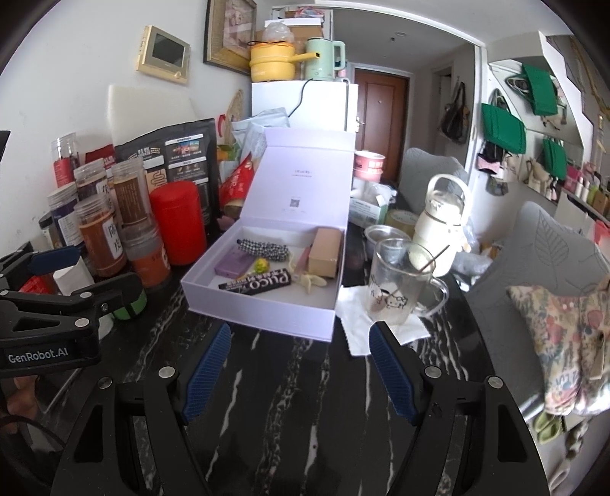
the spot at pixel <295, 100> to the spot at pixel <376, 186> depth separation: 370 mm
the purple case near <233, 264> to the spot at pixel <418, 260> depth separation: 106 mm
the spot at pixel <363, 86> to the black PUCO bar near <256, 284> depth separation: 2588 mm
